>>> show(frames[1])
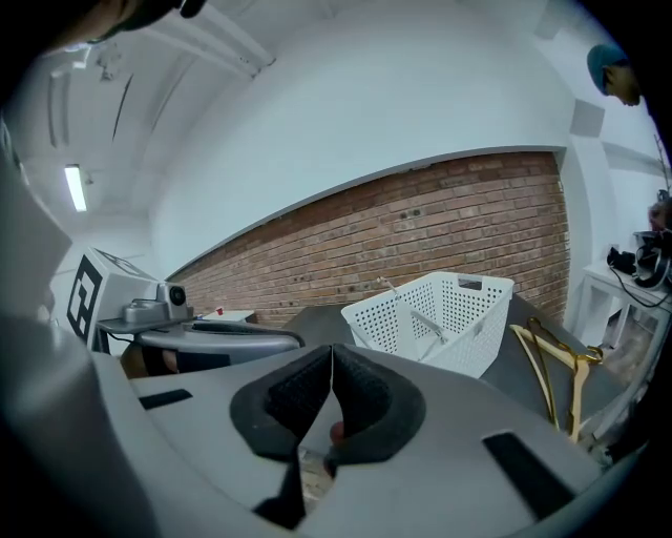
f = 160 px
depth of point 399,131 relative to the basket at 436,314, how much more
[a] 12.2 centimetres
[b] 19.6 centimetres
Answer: [a] 12.2 centimetres
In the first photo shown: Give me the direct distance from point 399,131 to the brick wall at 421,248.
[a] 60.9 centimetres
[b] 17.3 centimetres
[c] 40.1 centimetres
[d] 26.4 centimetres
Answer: [a] 60.9 centimetres
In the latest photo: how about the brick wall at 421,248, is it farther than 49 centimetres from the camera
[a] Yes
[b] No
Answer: [a] Yes
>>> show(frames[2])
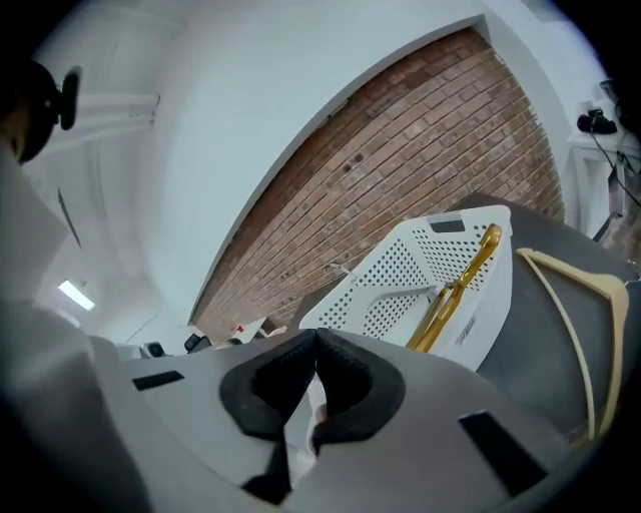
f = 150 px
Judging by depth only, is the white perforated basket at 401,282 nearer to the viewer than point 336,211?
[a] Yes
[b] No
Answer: [a] Yes
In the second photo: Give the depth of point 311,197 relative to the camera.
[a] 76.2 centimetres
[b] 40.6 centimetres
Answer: [a] 76.2 centimetres
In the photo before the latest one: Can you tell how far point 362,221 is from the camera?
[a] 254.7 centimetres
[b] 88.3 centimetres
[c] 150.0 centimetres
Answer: [b] 88.3 centimetres
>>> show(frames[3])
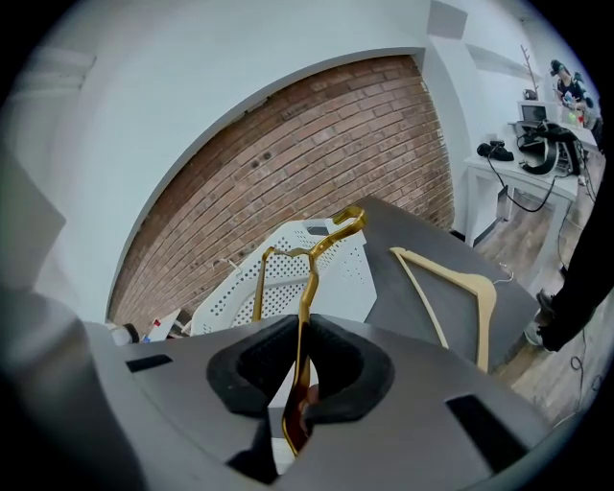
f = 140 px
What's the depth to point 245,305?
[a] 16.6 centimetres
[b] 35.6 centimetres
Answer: [b] 35.6 centimetres
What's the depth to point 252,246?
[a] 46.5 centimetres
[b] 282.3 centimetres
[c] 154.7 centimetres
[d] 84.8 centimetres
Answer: [d] 84.8 centimetres
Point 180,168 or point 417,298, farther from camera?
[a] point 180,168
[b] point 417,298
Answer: [a] point 180,168
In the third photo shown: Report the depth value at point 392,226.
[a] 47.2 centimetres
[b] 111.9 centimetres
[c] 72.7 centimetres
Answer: [a] 47.2 centimetres
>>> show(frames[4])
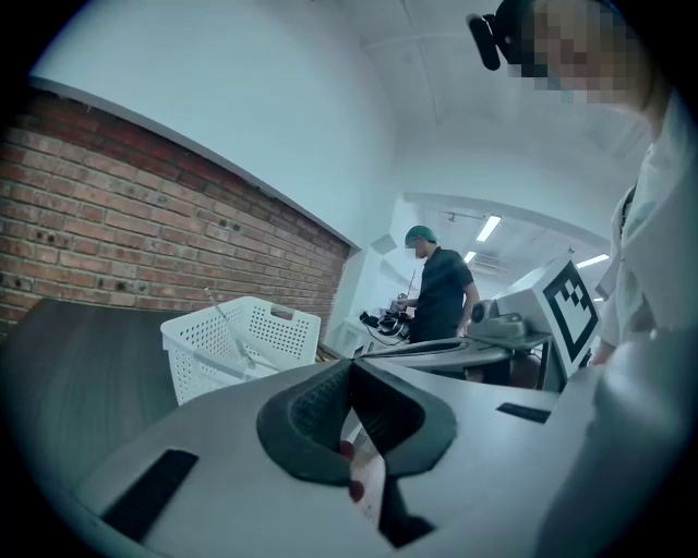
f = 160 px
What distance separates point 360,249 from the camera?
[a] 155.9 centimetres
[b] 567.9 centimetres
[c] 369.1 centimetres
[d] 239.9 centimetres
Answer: [a] 155.9 centimetres
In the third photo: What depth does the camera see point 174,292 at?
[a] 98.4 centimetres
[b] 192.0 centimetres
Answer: [a] 98.4 centimetres
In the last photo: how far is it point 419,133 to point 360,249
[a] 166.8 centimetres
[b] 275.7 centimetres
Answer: [a] 166.8 centimetres
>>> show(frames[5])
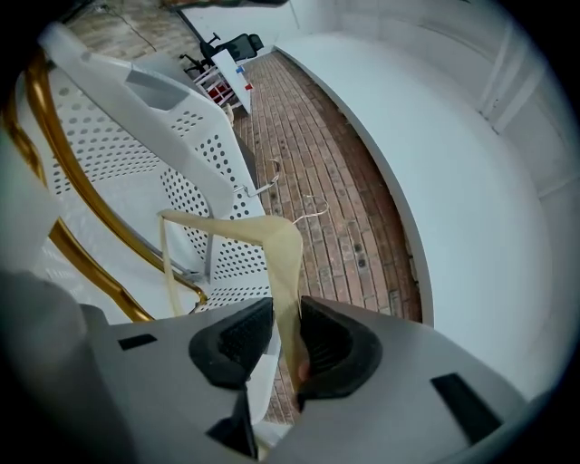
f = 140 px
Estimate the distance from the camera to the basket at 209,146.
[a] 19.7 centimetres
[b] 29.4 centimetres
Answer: [a] 19.7 centimetres
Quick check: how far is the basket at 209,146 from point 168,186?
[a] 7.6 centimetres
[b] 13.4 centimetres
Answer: [b] 13.4 centimetres
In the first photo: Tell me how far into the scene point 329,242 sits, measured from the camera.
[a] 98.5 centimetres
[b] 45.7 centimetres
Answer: [a] 98.5 centimetres
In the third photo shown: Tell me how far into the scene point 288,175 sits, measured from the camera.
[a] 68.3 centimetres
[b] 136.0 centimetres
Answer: [a] 68.3 centimetres
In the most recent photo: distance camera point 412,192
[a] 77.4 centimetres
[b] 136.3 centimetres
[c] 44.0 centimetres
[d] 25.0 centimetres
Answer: [c] 44.0 centimetres
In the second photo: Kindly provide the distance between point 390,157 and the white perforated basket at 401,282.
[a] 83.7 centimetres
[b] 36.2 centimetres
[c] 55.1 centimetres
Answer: [c] 55.1 centimetres
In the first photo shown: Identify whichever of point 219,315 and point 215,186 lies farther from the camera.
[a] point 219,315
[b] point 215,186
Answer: [a] point 219,315
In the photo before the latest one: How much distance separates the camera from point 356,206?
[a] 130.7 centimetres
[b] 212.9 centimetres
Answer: [a] 130.7 centimetres
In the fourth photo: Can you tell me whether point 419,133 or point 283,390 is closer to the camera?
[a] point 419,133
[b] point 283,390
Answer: [b] point 283,390
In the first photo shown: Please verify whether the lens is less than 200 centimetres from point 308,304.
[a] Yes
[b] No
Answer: [a] Yes
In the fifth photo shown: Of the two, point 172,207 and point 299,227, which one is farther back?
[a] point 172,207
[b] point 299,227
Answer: [b] point 299,227
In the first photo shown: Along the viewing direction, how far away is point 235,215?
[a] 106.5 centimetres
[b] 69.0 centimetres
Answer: [a] 106.5 centimetres
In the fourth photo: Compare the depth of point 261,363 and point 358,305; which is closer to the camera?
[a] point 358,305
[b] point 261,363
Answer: [b] point 261,363
